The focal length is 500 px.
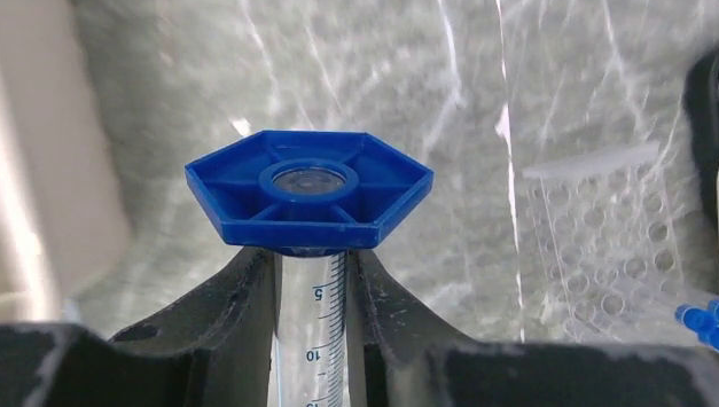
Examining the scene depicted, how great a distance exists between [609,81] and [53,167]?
1.118 feet

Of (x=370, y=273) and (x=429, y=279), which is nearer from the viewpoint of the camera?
(x=370, y=273)

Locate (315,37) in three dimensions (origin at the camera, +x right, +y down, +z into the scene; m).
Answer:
(-0.029, -0.111, 0.326)

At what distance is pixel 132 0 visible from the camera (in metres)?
0.316

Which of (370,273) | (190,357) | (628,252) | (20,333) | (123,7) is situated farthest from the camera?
(628,252)

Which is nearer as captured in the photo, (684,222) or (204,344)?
(204,344)

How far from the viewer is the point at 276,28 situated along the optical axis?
1.063ft

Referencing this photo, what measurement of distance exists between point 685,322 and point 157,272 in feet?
1.053

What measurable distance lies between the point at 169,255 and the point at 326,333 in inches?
9.61

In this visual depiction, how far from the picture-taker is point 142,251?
1.094 ft

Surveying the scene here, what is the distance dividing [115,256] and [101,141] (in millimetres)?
78

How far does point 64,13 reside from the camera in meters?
0.302

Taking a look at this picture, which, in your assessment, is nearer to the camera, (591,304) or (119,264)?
(119,264)

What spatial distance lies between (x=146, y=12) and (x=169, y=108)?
66 mm

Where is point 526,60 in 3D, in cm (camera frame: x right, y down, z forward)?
(11.3, -9.7, 33.6)

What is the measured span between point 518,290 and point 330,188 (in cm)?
27.8

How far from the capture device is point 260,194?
11.1 cm

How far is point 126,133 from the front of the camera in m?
0.325

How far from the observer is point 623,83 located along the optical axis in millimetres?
341

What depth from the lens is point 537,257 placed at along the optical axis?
35.0 centimetres

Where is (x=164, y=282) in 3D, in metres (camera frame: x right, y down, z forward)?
(-0.135, 0.055, 0.337)

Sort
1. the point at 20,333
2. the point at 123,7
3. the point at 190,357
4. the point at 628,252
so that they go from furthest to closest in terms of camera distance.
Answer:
the point at 628,252
the point at 123,7
the point at 190,357
the point at 20,333

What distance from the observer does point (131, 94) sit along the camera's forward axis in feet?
1.058
